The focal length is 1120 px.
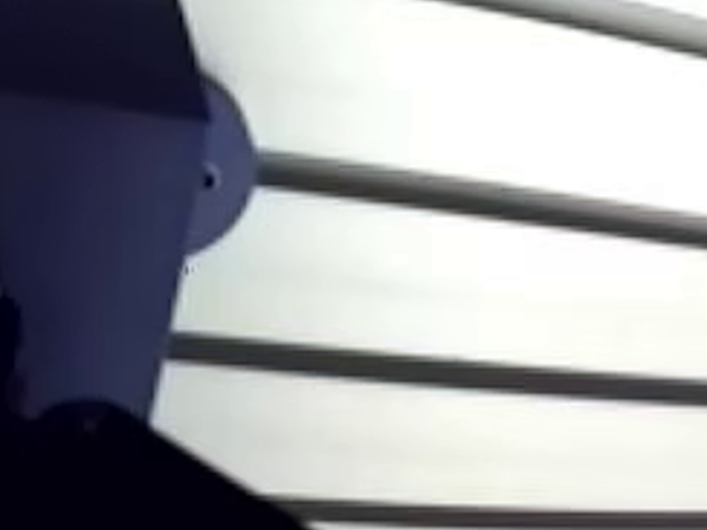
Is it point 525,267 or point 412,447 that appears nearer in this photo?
point 525,267

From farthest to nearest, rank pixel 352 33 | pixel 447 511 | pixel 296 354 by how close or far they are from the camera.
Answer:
1. pixel 447 511
2. pixel 296 354
3. pixel 352 33

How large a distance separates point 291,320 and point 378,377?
0.03m

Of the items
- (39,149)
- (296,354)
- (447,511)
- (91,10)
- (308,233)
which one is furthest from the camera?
(447,511)

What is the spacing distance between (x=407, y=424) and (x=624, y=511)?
0.09m

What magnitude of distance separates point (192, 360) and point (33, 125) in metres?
0.12

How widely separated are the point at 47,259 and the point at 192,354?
10.7cm

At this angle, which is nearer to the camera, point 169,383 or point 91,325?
point 91,325

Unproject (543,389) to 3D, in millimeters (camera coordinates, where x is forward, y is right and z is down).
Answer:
(303, 53, 34)

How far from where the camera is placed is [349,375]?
11.25 inches

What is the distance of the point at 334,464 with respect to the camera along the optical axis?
298 mm

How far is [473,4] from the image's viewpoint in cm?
24.3

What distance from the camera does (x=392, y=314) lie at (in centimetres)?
27.7

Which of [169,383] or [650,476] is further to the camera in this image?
[650,476]

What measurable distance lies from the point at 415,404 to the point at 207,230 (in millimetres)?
85

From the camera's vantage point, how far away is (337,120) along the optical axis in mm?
247

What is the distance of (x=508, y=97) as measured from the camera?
0.834 ft

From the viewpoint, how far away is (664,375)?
30.8 centimetres

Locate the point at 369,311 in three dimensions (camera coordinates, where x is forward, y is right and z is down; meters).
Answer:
(0.275, 0.004, 0.011)

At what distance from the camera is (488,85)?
9.90 inches

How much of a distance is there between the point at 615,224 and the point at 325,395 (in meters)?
0.09

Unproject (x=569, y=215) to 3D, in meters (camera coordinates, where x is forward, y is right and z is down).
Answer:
(0.280, 0.055, -0.012)

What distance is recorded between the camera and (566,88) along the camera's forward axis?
0.840 feet
